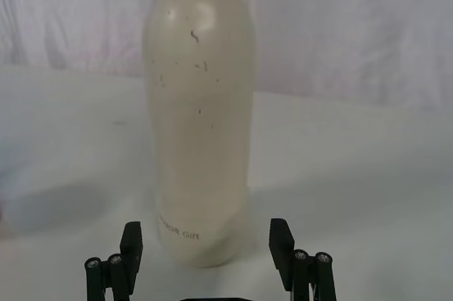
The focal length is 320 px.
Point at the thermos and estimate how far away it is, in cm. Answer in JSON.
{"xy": [197, 101], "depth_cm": 16.8}
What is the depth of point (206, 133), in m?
0.179
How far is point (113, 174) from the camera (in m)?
0.345
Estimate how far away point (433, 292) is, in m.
0.216
